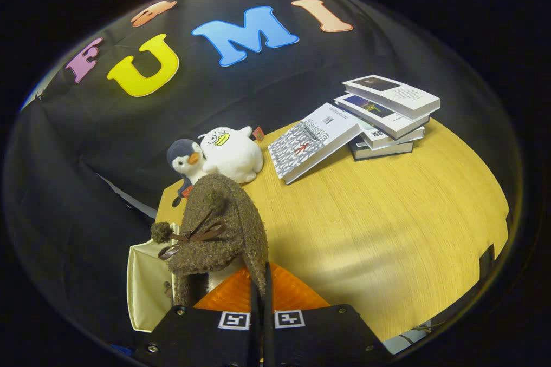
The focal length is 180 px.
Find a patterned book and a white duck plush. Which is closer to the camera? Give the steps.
Patterned book: at (329, 127), depth ~ 39.1 cm
White duck plush: at (233, 154), depth ~ 46.5 cm
Depths: 39.1 < 46.5
Answer: patterned book
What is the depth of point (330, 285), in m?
0.271
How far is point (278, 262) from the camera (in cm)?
35.2
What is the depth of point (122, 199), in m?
0.829
